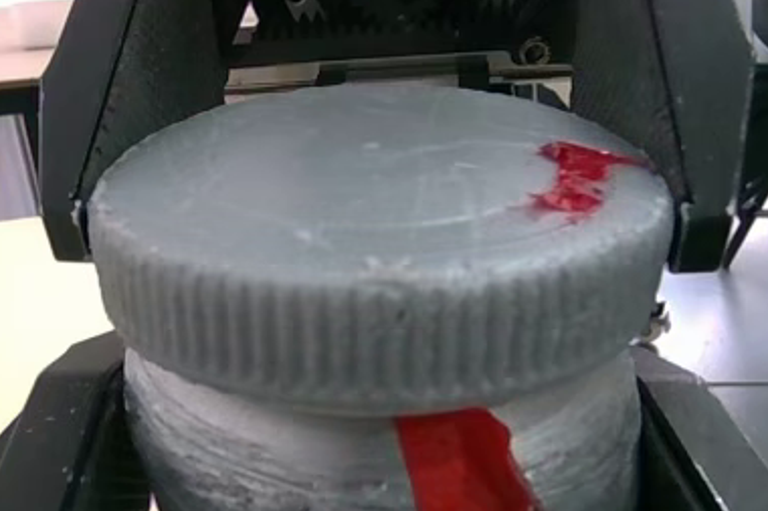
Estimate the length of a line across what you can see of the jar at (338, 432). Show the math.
True size ≈ 4.5 cm
Edge pixels: (132, 432), (639, 432)
Apparent size = 639 − 132 = 507 px
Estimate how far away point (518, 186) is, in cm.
6.5
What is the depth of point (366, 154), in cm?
7.3
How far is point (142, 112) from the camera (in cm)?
9.2
